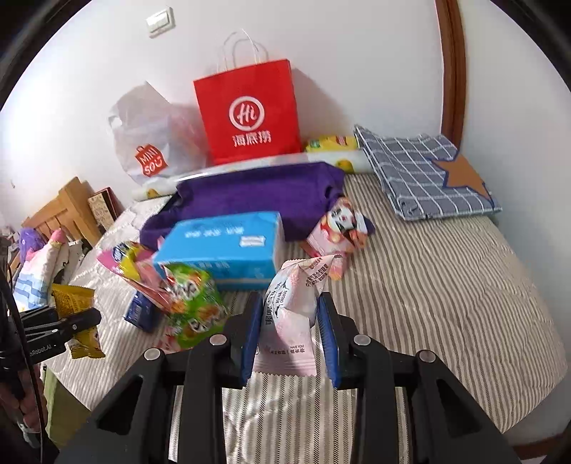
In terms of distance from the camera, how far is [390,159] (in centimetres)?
39.0

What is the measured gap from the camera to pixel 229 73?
36.9cm

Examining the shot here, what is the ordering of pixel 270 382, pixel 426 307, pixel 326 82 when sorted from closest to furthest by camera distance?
pixel 270 382
pixel 426 307
pixel 326 82

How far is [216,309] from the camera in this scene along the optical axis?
0.180 meters

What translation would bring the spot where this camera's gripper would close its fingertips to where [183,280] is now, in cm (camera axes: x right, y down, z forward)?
(-9.2, -0.4, 4.1)

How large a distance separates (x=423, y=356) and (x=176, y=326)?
186 millimetres

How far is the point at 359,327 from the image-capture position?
20.0 cm

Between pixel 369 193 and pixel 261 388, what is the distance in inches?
14.47

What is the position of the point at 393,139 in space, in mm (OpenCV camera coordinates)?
(256, -256, 459)

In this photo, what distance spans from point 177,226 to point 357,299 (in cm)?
24.8

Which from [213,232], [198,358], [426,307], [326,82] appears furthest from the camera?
[326,82]

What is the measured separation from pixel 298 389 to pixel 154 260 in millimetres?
215

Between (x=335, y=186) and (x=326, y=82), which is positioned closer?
(x=335, y=186)

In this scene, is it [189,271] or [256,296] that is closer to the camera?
[256,296]

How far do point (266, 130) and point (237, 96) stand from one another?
110 millimetres

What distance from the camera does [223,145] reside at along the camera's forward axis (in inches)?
19.42

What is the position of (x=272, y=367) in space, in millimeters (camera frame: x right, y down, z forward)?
(-8, 59, 93)

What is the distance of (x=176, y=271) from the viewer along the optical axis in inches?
7.35

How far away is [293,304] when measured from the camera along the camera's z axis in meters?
0.103

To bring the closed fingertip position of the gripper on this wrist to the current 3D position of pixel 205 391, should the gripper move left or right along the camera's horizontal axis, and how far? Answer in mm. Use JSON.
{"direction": "left", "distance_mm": 25}

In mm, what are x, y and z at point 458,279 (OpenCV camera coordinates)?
(214, 47, 218)

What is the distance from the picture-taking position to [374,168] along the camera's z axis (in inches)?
16.31

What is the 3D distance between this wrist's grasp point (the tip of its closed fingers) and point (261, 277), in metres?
0.110

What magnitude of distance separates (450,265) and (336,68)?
527 mm

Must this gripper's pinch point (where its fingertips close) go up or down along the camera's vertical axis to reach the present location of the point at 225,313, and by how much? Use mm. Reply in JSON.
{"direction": "down", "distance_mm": 31}

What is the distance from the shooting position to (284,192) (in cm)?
42.0

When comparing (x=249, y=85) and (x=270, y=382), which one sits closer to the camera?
(x=270, y=382)
